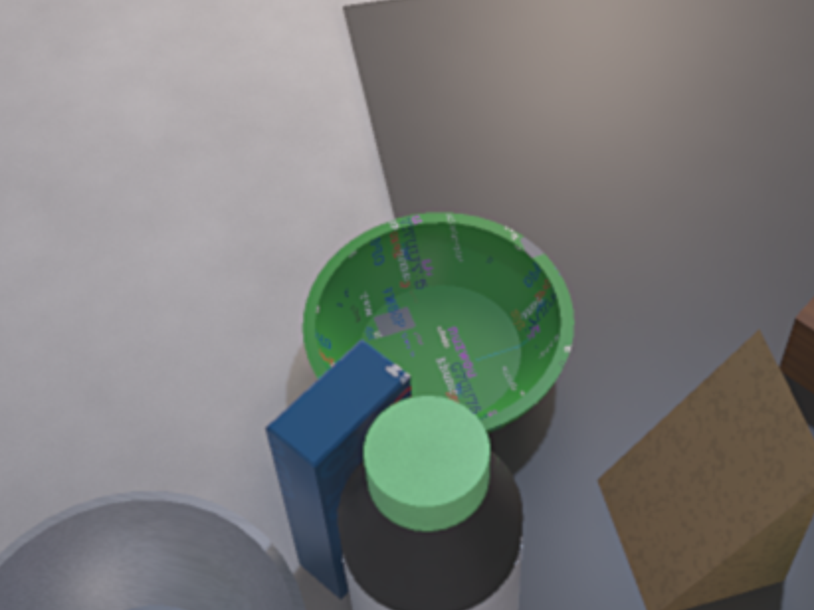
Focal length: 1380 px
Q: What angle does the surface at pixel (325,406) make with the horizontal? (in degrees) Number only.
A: 0
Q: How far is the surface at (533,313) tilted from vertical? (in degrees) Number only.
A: 39
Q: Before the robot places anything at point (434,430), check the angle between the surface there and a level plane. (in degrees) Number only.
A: 0
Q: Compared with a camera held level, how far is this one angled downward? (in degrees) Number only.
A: 55
